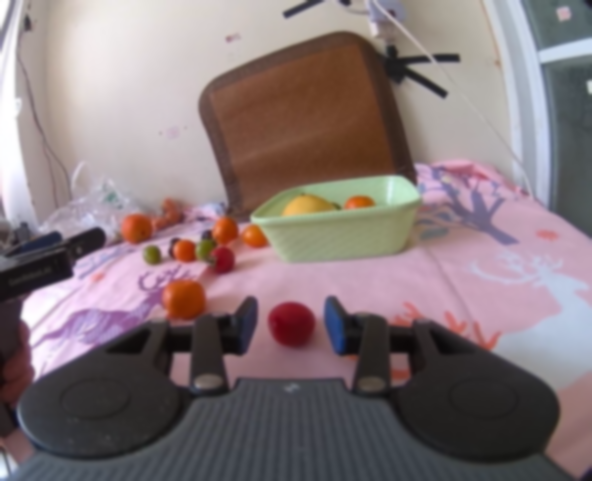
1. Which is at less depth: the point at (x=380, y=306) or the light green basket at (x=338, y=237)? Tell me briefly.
I'd say the point at (x=380, y=306).
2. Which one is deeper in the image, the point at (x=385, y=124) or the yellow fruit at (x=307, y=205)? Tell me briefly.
The point at (x=385, y=124) sits farther back.
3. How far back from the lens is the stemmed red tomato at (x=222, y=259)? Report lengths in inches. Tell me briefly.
It's roughly 11.4 inches from the lens.
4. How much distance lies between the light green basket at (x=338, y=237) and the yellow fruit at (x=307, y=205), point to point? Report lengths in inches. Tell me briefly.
Around 1.8 inches, point to point.
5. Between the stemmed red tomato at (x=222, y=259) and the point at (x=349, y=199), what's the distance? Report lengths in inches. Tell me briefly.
About 7.1 inches apart.
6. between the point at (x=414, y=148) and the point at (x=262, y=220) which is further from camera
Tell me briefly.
That's the point at (x=414, y=148).
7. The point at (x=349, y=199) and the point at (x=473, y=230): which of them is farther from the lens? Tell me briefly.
I'd go with the point at (x=349, y=199).
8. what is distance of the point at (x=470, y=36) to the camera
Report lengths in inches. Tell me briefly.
Estimated at 14.0 inches.
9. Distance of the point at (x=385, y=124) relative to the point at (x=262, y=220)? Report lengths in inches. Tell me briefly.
Straight line: 13.5 inches.
